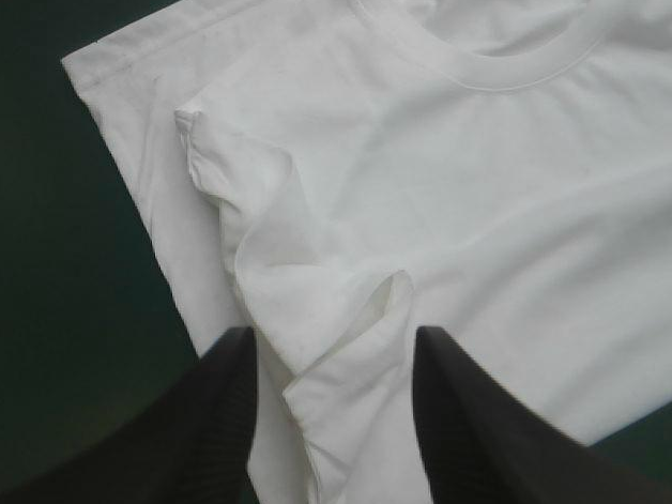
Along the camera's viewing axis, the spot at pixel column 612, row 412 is 0.299 meters out.
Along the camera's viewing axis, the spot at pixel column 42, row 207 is 0.313 meters out.
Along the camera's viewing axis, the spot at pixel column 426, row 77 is 0.313 meters out.
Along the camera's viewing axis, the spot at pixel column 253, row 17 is 0.322 meters out.
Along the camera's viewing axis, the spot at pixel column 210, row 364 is 0.098 meters out.
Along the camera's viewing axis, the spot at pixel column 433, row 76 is 0.313 meters out.
